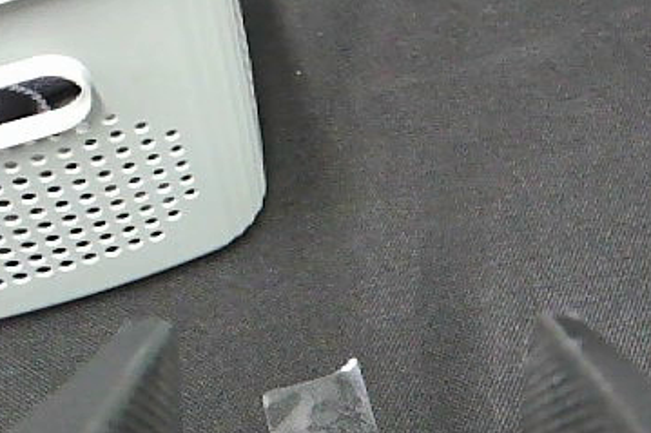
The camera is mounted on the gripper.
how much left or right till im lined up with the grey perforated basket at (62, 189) Left by 11.3 cm
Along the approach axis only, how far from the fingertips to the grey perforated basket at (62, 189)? About 23.6 cm
